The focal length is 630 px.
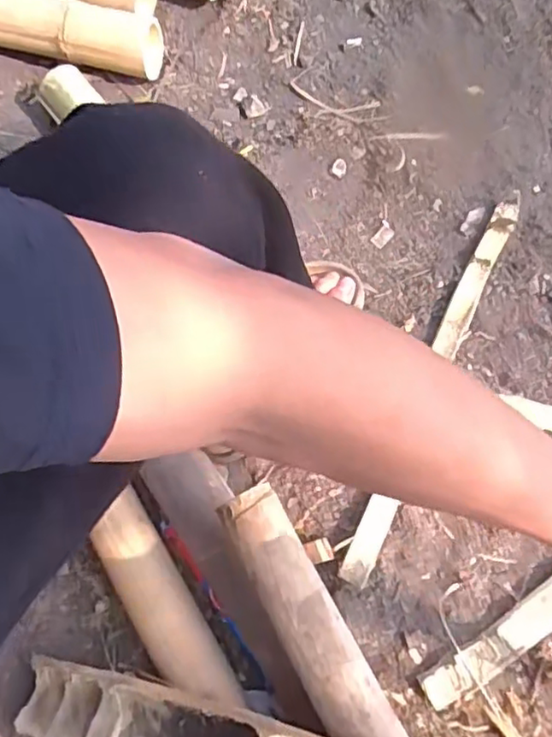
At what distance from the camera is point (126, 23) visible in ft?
2.698

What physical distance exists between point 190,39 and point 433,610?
2.728 feet

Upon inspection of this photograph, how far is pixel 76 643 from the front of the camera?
0.704 meters

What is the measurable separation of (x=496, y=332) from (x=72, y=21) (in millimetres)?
702

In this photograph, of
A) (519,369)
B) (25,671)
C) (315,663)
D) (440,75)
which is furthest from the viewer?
(440,75)

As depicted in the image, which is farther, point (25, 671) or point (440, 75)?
point (440, 75)

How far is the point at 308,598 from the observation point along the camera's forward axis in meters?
0.563

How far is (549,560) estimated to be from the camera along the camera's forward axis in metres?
0.731

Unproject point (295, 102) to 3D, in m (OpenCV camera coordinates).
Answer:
(0.028, -0.385, 0.880)

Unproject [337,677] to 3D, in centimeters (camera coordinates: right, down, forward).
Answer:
(5.1, 25.7, 55.0)

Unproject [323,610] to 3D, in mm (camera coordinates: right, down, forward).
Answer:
(41, 209, 569)

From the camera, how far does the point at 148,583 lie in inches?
26.11

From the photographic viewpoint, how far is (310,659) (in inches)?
21.88

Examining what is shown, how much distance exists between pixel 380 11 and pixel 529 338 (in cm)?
53.7

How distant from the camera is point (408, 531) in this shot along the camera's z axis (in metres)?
0.733

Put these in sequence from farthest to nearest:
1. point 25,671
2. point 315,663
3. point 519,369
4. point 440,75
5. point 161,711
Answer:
point 440,75
point 519,369
point 25,671
point 161,711
point 315,663

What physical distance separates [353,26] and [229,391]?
881 millimetres

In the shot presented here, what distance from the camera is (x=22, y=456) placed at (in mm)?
176

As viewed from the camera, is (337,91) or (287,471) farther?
(337,91)

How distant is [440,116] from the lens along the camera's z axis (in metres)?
0.863

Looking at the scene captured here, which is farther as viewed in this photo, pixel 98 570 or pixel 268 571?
pixel 98 570

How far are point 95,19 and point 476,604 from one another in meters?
0.879

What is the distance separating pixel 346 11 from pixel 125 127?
31.35 inches
